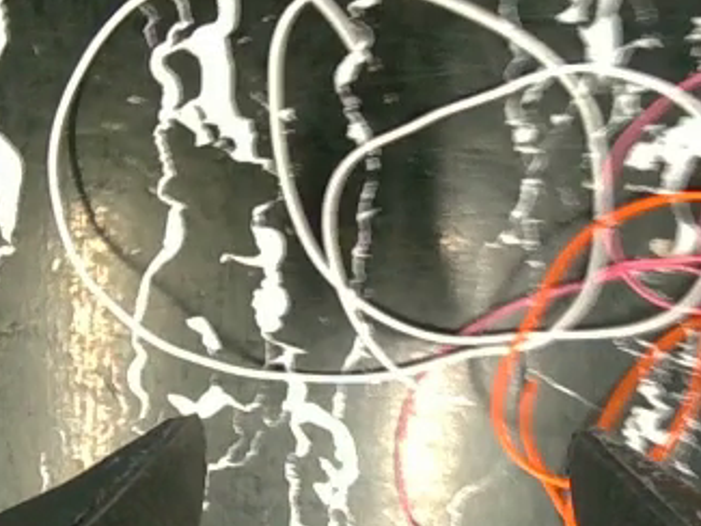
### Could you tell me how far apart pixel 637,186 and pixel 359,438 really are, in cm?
10.6 cm.

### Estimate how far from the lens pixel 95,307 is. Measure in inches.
9.1 in.

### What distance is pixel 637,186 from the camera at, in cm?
23.1 cm.

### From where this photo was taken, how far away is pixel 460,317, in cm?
23.6 cm.

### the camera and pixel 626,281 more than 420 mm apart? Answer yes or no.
No.

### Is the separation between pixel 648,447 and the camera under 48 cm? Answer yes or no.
Yes.

